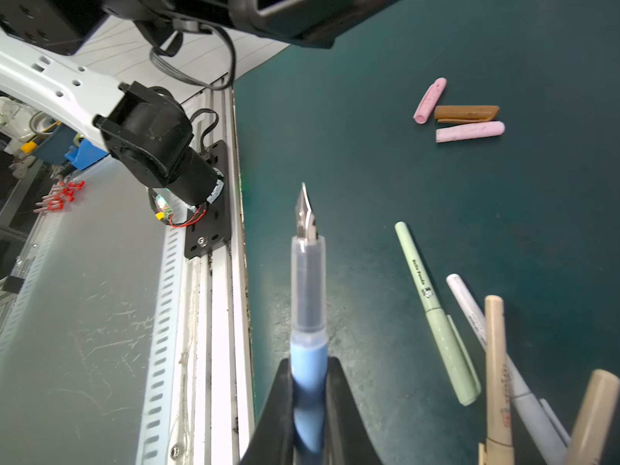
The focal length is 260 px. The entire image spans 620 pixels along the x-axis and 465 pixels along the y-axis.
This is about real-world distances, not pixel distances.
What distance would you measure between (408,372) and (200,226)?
29.7cm

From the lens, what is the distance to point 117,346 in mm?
341

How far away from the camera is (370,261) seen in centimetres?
25.3

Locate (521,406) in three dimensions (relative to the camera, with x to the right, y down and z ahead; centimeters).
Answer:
(12.8, 9.9, 16.2)

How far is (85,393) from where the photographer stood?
0.329 m

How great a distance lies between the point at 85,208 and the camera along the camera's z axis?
0.572 meters

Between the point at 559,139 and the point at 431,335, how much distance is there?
7.86 inches

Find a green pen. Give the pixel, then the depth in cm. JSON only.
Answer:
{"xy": [438, 314], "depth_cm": 20.0}

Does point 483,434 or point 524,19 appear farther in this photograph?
point 524,19

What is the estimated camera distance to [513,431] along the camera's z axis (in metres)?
0.165

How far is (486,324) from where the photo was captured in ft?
0.610

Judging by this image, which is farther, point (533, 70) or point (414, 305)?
point (533, 70)

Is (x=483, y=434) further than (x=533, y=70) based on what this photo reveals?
No

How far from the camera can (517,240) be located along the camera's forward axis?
0.210m

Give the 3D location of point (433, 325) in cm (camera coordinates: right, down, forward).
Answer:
(9.3, 6.5, 19.9)

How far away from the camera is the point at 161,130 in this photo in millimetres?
277

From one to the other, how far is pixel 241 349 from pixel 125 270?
0.265 metres

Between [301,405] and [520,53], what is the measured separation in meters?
0.392
